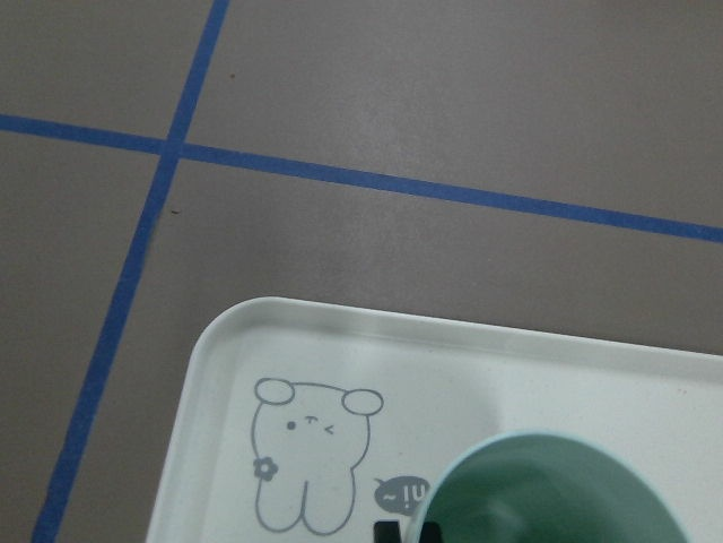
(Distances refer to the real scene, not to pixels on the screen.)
What is the distance between pixel (417, 22) and pixel (53, 511), measured point to point? No need to be exact. Answer in a sentence.

A straight line from pixel (417, 22) to pixel (53, 511) would be 0.34 m long.

What is the distance between pixel (451, 204) and pixel (36, 131), measured point to point? No need to be exact. Answer in a sentence.

A straight line from pixel (451, 204) to pixel (36, 131) would be 0.23 m long.

What is the distance between pixel (667, 350) and pixel (512, 451), measured point to point? No need to be exact. Answer in a sentence.

A straight line from pixel (667, 350) to pixel (512, 451) would be 0.13 m long.

I want the one farther from the camera, pixel (11, 470) or pixel (36, 131). Answer in a sentence.

Of pixel (11, 470) and pixel (36, 131), the more remote from the camera is pixel (36, 131).

Depth to pixel (417, 22), please. No need to be exact. Answer in a sentence.

From the lens, pixel (417, 22) is about 0.35 m away.

Work out how much farther pixel (667, 350) lies from the camera than pixel (512, 451) does. No need to be exact. Answer in a sentence.

The offset in depth of pixel (667, 350) relative to pixel (512, 451) is 0.08 m.

Guess how far pixel (53, 511) is from the lens. No need to be exact. Answer in a sentence.

Pixel (53, 511) has a depth from the camera of 0.22 m.

